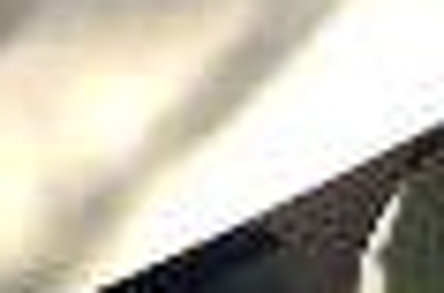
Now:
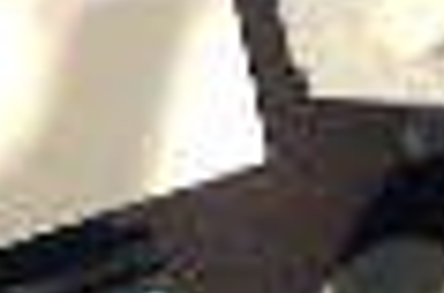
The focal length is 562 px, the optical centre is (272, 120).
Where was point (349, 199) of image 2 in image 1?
hidden
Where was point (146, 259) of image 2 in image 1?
out of view
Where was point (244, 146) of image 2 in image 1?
out of view
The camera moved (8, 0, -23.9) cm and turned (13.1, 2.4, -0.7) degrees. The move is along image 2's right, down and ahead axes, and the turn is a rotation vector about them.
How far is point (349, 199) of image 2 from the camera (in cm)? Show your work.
Match in image 1: hidden, so can't triangulate
Estimated depth ≈ 142.2 cm
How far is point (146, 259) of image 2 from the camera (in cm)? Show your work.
Match in image 1: out of view, so can't triangulate
Estimated depth ≈ 41.8 cm
